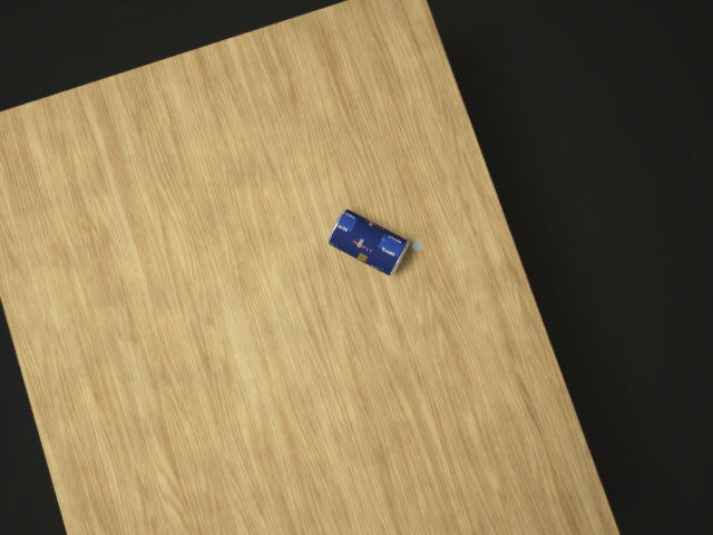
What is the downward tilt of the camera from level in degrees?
85°.
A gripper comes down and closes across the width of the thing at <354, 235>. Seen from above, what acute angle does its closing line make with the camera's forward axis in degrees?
28°.
